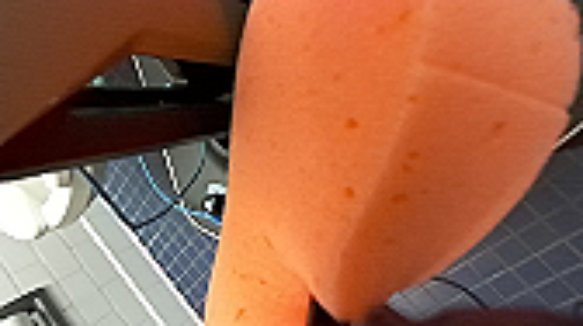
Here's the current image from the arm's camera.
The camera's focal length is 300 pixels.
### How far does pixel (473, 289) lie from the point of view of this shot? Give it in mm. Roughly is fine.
674

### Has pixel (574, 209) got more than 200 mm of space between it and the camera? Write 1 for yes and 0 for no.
1

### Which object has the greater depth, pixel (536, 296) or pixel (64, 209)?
pixel (536, 296)

